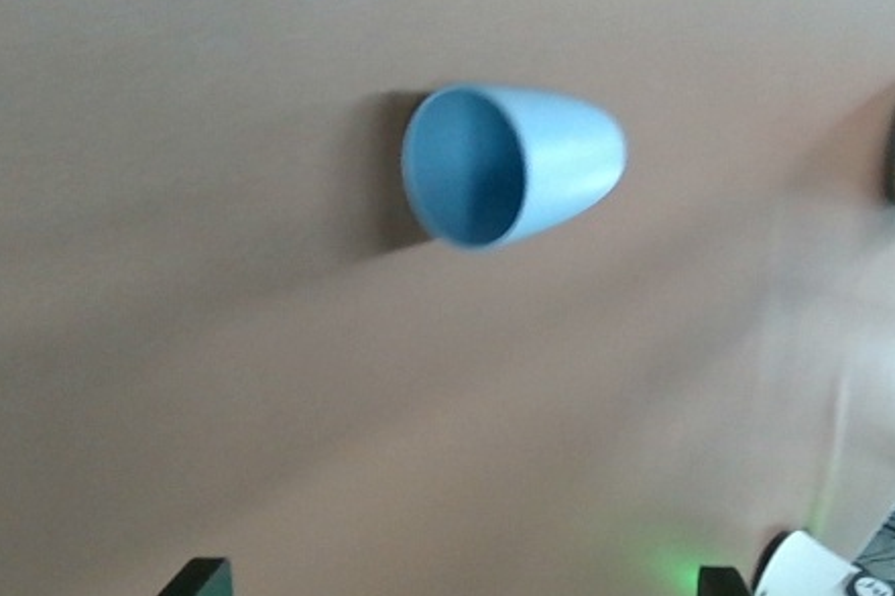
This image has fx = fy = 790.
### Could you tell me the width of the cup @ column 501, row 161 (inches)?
2.7

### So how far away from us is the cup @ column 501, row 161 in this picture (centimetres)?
39.2

